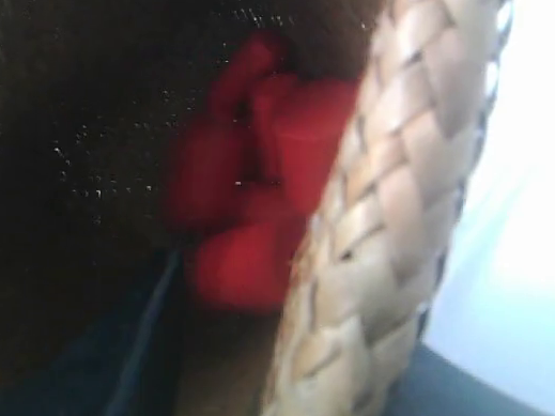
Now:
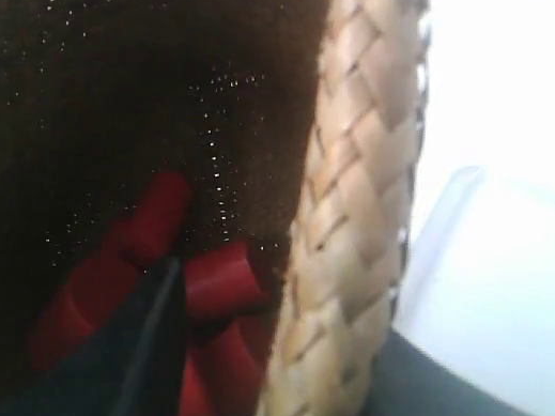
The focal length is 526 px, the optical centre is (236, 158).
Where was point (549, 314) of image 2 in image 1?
out of view
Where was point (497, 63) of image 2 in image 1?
out of view
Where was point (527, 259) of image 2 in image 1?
out of view
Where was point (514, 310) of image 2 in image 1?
out of view
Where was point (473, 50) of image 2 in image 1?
out of view
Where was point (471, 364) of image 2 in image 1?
out of view
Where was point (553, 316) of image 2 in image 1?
out of view
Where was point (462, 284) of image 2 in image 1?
out of view
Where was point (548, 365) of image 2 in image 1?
out of view
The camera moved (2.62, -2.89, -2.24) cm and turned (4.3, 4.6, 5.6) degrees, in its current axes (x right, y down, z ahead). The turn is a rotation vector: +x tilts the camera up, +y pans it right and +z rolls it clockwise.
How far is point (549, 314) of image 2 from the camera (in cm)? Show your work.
Same point in image 1: out of view, so can't triangulate
Depth by eye ~ 37.5 cm
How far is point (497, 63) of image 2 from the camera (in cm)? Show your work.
Same point in image 1: out of view, so can't triangulate
Depth by eye ~ 50.4 cm
